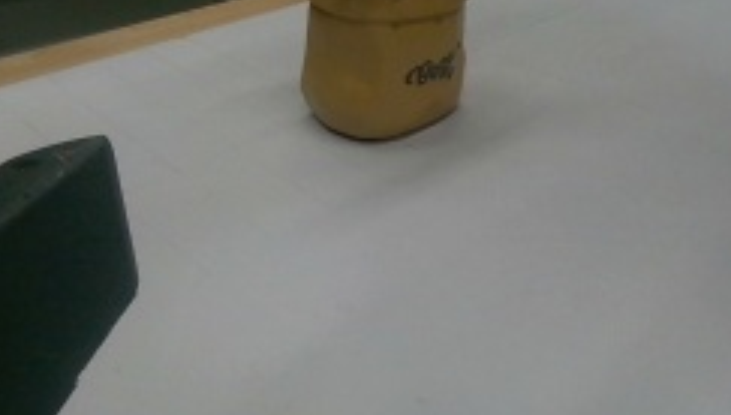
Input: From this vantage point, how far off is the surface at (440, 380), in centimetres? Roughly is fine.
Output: 20cm
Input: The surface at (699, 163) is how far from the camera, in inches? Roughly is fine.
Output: 12in
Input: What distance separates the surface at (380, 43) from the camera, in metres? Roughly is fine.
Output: 0.29m
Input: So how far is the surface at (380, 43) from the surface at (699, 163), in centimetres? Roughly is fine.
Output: 16cm
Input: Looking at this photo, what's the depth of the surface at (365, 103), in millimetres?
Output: 307mm
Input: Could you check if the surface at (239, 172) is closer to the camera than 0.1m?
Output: no
